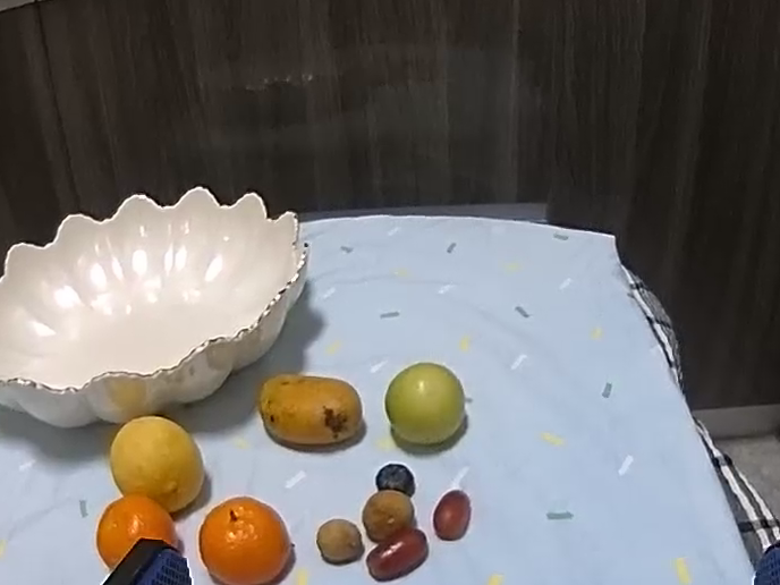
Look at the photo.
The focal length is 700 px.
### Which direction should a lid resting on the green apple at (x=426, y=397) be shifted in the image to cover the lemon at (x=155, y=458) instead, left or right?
Left.

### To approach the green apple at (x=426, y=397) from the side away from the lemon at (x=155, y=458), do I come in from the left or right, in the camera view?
Right.

